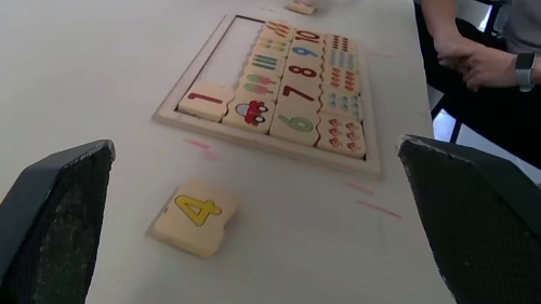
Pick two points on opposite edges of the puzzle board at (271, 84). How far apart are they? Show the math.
Physical size ≈ 12.9 cm
Edge pixels: (191, 63), (372, 111)
Size in pixels = √((372 - 191)² + (111 - 63)²) = 187 px
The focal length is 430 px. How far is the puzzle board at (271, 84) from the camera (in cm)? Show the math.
Depth = focal length × physical size / size in pixels = 430 × 12.9 / 187 = 29.7 cm
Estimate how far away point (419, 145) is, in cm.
9.4
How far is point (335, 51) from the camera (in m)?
0.36
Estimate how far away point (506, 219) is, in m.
0.07
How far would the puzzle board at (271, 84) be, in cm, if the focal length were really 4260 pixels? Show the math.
Depth = focal length × physical size / size in pixels = 4260 × 12.9 / 187 = 293.9 cm
